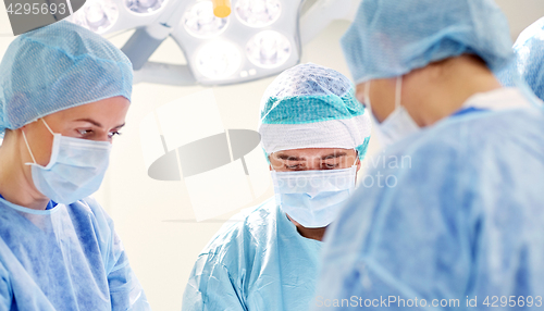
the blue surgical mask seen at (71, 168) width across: 14.0 cm
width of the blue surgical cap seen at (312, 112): 20.0 cm
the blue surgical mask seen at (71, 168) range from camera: 108.9 cm
